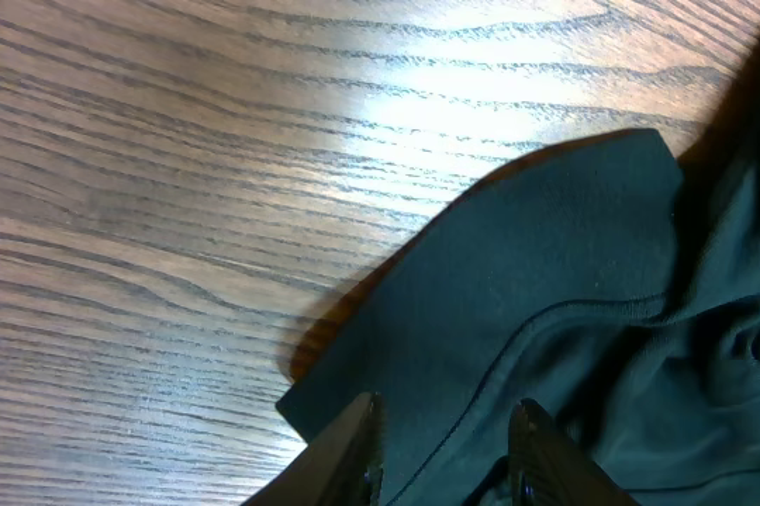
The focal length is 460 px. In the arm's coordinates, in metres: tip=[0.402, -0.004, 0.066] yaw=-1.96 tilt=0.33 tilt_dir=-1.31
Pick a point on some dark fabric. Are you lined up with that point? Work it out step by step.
Dark fabric: at (604, 287)
Going straight down, the gripper lands at: (396, 303)
Error right in the picture ≈ 0.077 m
Error up in the picture ≈ 0.002 m
Picture right, in the arm's axes = (cos(yaw), sin(yaw)) = (cos(-1.96), sin(-1.96)) = (-0.379, -0.925)
Picture up, in the arm's axes = (-sin(yaw), cos(yaw)) = (0.925, -0.379)
Move = error right × picture right + error up × picture up = 0.077 × (-0.379, -0.925) + 0.002 × (0.925, -0.379) = (-0.027, -0.072) m
New position = tip + move = (0.402, -0.004) + (-0.027, -0.072) = (0.375, -0.076) m
Length of the move = √((-0.027)² + (-0.072)²) = 0.077 m
Lined up (within 0.02 m)? 0.077 ≥ 0.02, so no
